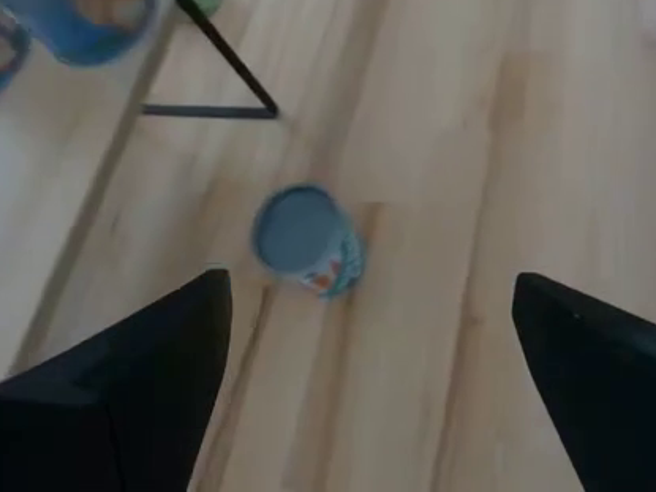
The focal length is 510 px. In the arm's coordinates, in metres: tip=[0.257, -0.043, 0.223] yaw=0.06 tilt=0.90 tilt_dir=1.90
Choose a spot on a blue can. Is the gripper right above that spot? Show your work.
Blue can: pixel (307, 239)
Spot straight below the gripper: (476, 423)
Offset right in the picture ≈ -0.088 m
Offset up in the picture ≈ 0.108 m
Picture right, in the arm's axes = (cos(yaw), sin(yaw)) = (cos(0.06), sin(0.06)) = (0.998, 0.060)
Picture up, in the arm's axes = (-sin(yaw), cos(yaw)) = (-0.060, 0.998)
Move = offset right × picture right + offset up × picture up = -0.088 × (0.998, 0.060) + 0.108 × (-0.060, 0.998) = (-0.094, 0.103) m
Target = tip + move = (0.257, -0.043) + (-0.094, 0.103) = (0.163, 0.060) m
Length of the move = √((-0.094)² + 0.103²) = 0.139 m
Lined up (within 0.02 m)? 0.139 ≥ 0.02, so no
